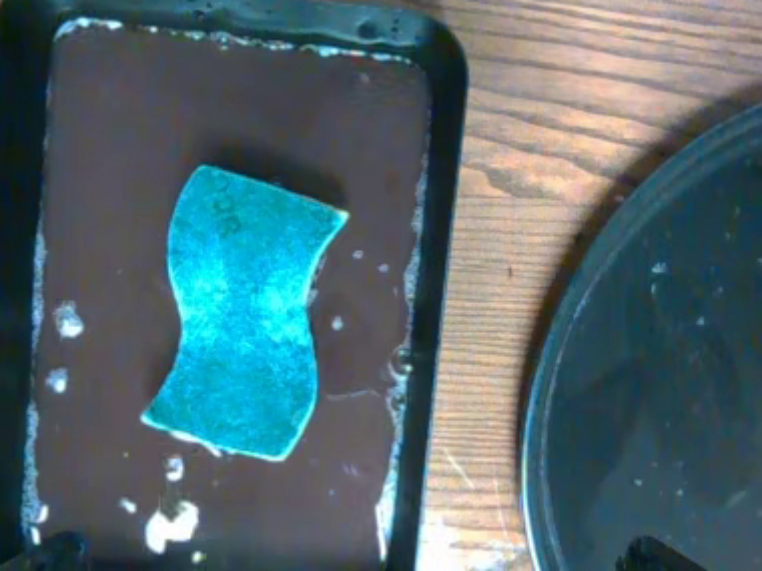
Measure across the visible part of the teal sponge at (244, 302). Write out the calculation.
Real span ≈ 12.3 cm
Edge pixels: (218, 452), (265, 183)
Apparent span = sqrt((265 - 218)^2 + (452 - 183)^2) = 273 px
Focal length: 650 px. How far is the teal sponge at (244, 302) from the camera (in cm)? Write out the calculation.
Depth = focal length * real span / apparent span = 650 * 12.3 / 273 = 29.3 cm
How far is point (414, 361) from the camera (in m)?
0.311
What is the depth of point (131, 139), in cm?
29.2
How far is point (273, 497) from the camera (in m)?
0.315
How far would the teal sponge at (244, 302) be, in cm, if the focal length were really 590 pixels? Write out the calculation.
Depth = focal length * real span / apparent span = 590 * 12.3 / 273 = 26.6 cm
